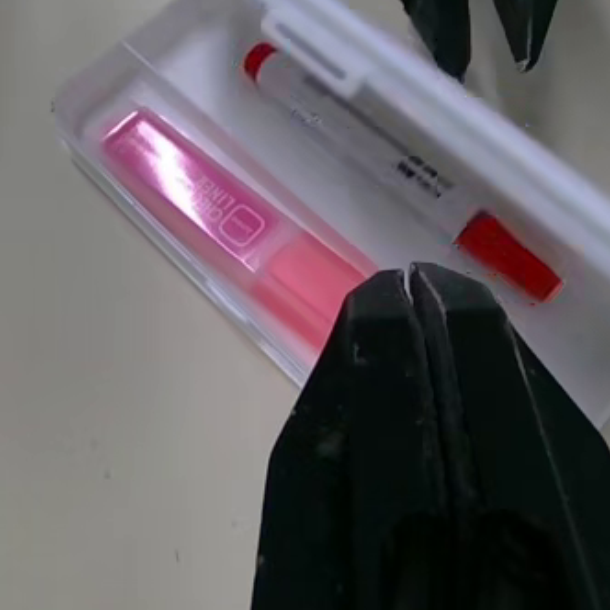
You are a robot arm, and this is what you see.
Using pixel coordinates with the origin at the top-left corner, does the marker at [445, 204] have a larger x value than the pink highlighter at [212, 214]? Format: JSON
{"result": "yes"}
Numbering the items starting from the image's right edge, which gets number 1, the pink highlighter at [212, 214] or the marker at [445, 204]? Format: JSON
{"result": "the marker"}
